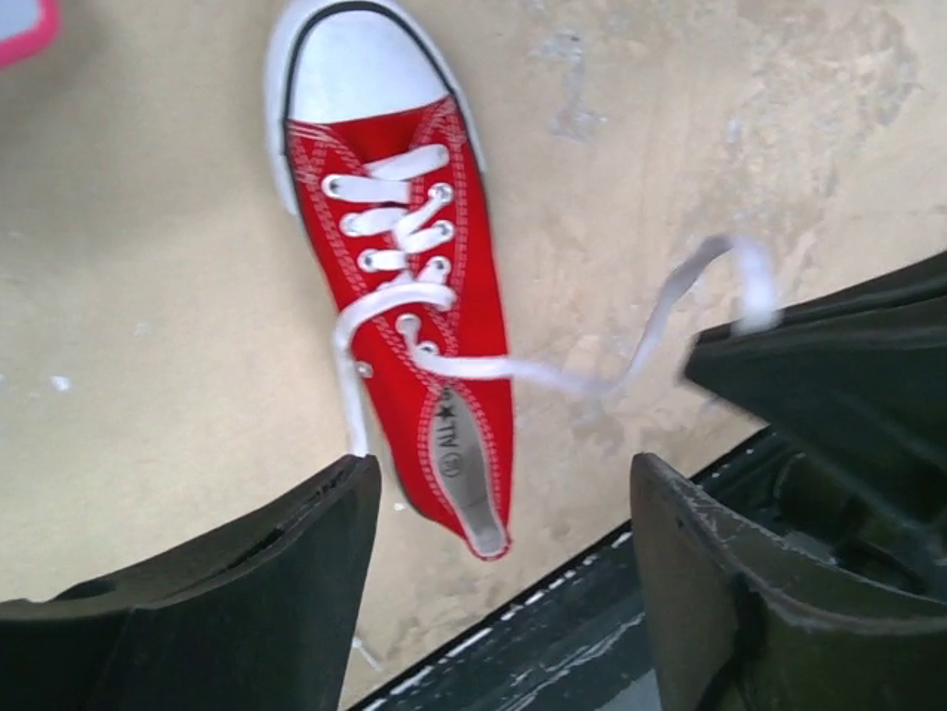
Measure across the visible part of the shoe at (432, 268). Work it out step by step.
Real span: about 7.4 cm
Edge pixels: (333, 295), (492, 252)
Span in pixels = sqrt((492 - 333)^2 + (295 - 252)^2) = 165 px
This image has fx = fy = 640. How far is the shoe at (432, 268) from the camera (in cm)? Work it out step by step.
Depth = focal length * real span / span in pixels = 640 * 7.4 / 165 = 28.7 cm
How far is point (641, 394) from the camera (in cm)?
40.6
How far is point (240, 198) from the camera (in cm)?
27.9
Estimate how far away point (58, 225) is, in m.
0.25
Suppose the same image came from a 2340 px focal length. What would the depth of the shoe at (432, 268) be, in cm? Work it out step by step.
Depth = focal length * real span / span in pixels = 2340 * 7.4 / 165 = 104.9 cm
